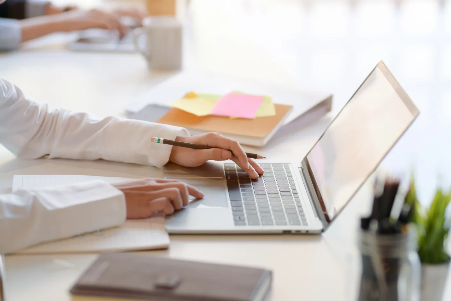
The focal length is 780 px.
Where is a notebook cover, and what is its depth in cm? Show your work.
Pixel: (226, 123)
Endpoints: (156, 122), (278, 123)
Size in pixels = sqrt((278 - 156)^2 + (123 - 122)^2) = 122 px
Physical size ≈ 20.1 cm
Distance from the camera = focal length * physical size / size in pixels = 780 * 20.1 / 122 = 128.5 cm
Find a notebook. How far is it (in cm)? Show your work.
Pixel: (100, 238)
Endpoints: (12, 190), (167, 247)
Size in pixels = sqrt((167 - 12)^2 + (247 - 190)^2) = 165 px
Physical size ≈ 20.1 cm
Distance from the camera = focal length * physical size / size in pixels = 780 * 20.1 / 165 = 95.0 cm
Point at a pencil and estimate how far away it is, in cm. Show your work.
Pixel: (197, 146)
Endpoints: (150, 138), (266, 157)
Size in pixels = sqrt((266 - 150)^2 + (157 - 138)^2) = 118 px
Physical size ≈ 17.3 cm
Distance from the camera = focal length * physical size / size in pixels = 780 * 17.3 / 118 = 114.4 cm
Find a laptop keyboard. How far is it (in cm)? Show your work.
Pixel: (264, 196)
Endpoints: (227, 183), (305, 214)
Size in pixels = sqrt((305 - 227)^2 + (214 - 183)^2) = 84 px
Physical size ≈ 11.3 cm
Distance from the camera = focal length * physical size / size in pixels = 780 * 11.3 / 84 = 104.9 cm
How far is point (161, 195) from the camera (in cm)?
101.1
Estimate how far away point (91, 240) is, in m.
0.954
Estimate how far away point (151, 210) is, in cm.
100.2
